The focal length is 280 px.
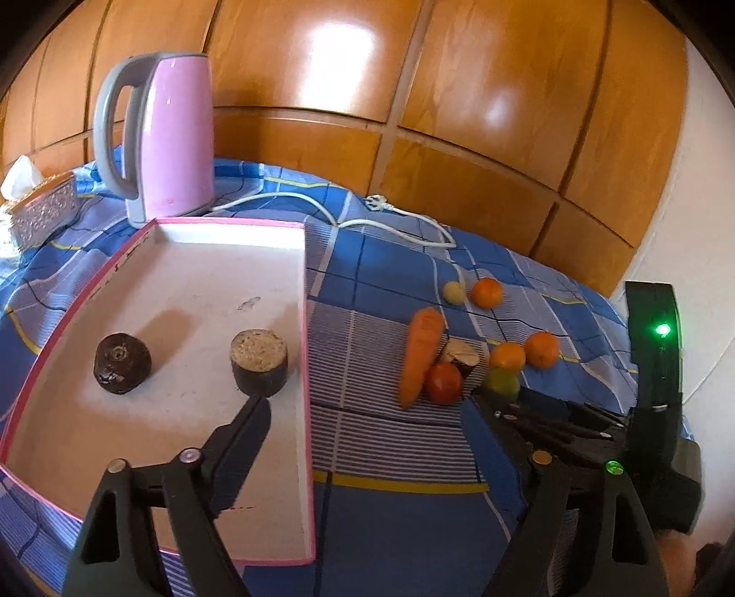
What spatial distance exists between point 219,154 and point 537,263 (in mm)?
695

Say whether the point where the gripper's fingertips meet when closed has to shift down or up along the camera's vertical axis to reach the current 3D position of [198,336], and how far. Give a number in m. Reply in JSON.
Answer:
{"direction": "up", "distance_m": 0.023}

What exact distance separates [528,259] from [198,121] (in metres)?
0.64

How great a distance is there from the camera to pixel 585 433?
0.10m

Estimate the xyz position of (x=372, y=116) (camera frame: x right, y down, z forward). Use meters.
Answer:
(0.014, -0.353, 0.399)

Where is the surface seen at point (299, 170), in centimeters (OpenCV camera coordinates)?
(-12.1, -27.6, 46.1)

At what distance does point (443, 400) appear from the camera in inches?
7.32

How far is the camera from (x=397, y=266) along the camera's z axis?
1.095 ft

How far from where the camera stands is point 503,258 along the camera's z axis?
0.47 m

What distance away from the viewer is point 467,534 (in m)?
0.12

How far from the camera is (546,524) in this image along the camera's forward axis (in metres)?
0.04

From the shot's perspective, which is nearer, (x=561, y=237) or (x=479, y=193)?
(x=479, y=193)

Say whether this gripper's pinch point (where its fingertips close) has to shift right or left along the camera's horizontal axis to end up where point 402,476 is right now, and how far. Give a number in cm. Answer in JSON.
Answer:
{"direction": "right", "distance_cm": 2.2}

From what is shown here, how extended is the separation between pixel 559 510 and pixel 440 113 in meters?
0.54

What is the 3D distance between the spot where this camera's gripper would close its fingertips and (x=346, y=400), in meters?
0.05

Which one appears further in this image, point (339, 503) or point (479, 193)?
point (479, 193)

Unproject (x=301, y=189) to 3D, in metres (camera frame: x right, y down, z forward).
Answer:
(-0.112, -0.230, 0.455)

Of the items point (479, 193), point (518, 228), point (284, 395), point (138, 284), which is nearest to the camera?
point (284, 395)

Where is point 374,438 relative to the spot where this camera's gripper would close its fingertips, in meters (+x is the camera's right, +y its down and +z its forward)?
(0.006, 0.037, 0.030)

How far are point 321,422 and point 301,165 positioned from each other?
0.46m

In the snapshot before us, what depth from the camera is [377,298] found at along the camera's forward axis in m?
0.28

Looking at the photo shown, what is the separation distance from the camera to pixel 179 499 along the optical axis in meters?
0.05

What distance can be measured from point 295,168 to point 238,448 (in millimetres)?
507

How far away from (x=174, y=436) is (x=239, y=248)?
8.28 inches

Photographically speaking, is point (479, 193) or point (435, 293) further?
point (479, 193)

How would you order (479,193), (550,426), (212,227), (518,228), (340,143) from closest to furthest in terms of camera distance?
(550,426) < (212,227) < (340,143) < (479,193) < (518,228)

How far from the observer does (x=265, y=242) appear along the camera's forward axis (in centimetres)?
28.5
